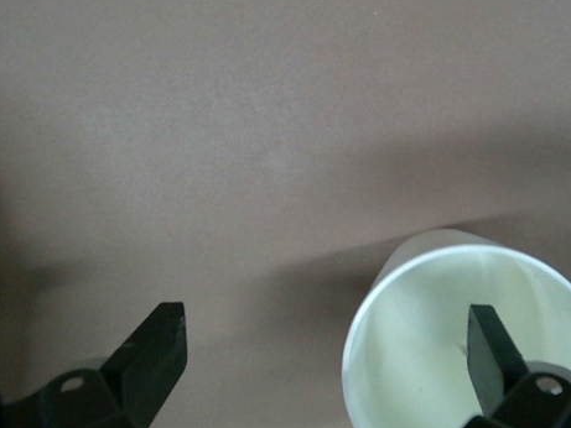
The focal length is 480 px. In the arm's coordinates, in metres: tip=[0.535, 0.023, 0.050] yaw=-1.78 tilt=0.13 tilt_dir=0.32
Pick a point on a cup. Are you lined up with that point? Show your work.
Cup: pixel (406, 385)
Spot straight below the gripper: (343, 287)
Gap right in the picture ≈ 0.027 m
Gap up in the picture ≈ -0.030 m
Picture right, in the arm's axes = (cos(yaw), sin(yaw)) = (cos(-1.78), sin(-1.78)) = (-0.208, -0.978)
Picture up, in the arm's axes = (-sin(yaw), cos(yaw)) = (0.978, -0.208)
Move = gap right × picture right + gap up × picture up = 0.027 × (-0.208, -0.978) + (-0.030) × (0.978, -0.208) = (-0.035, -0.020) m
Goal = tip + move = (0.535, 0.023) + (-0.035, -0.020) = (0.500, 0.003) m
Length of the move = √((-0.035)² + (-0.020)²) = 0.040 m
Lined up (within 0.02 m)? 0.040 ≥ 0.02, so no
